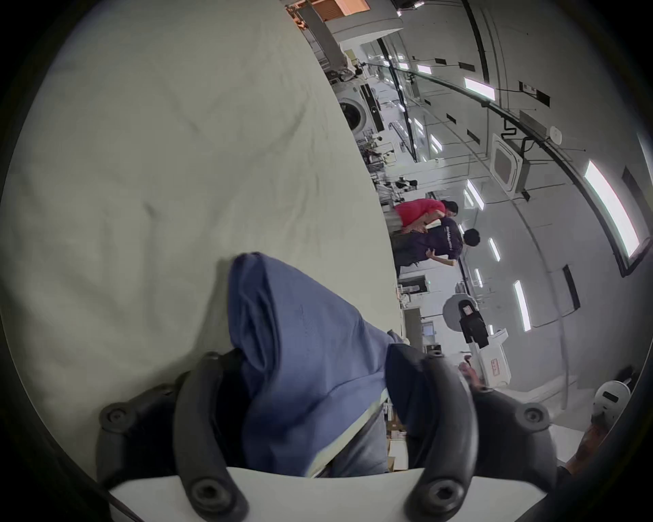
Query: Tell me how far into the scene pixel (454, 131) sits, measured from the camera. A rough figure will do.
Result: Maybe 6.59 m.
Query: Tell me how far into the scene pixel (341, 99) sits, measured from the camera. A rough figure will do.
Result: Maybe 1.46 m.
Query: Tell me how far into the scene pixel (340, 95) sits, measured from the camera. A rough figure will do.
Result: Maybe 1.43 m.
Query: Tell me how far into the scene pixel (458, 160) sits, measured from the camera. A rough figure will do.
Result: Maybe 5.79 m.
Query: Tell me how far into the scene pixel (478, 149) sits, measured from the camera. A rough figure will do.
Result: Maybe 5.53 m.
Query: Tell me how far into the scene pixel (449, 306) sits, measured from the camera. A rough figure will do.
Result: Maybe 3.61 m.
